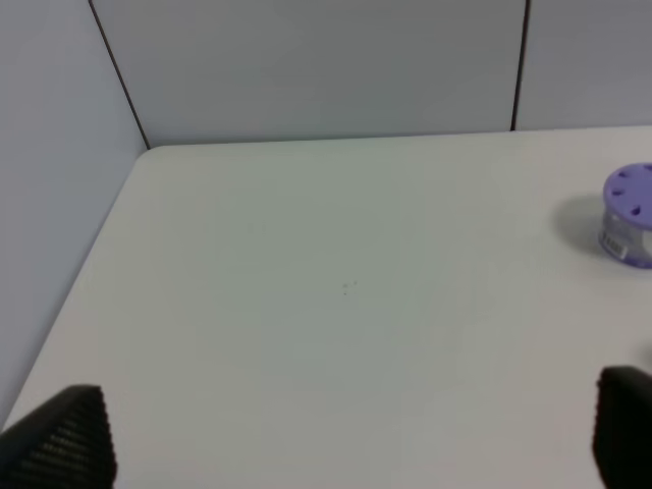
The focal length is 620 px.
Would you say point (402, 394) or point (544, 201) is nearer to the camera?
point (402, 394)

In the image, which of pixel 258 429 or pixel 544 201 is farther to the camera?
pixel 544 201

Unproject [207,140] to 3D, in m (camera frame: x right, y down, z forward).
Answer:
(-0.126, -0.107, 0.667)

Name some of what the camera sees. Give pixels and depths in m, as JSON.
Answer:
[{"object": "purple-lidded round tub", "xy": [630, 215], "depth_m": 0.461}]

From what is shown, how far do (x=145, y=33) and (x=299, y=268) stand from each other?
0.269 meters

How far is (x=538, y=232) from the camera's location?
528mm

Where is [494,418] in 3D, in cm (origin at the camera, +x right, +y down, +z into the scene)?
(11.0, 11.6, 40.5)

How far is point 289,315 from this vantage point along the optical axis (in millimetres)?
486

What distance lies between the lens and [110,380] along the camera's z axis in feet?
1.496

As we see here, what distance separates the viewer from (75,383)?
0.452m

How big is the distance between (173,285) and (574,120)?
419 millimetres

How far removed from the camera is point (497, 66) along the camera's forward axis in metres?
0.587

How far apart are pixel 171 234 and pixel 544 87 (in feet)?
1.244

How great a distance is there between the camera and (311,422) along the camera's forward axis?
41.5 centimetres

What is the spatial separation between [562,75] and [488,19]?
95mm

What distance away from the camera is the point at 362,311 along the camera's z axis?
482mm

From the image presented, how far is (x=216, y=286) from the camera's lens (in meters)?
0.516

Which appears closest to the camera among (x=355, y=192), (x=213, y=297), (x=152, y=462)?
(x=152, y=462)
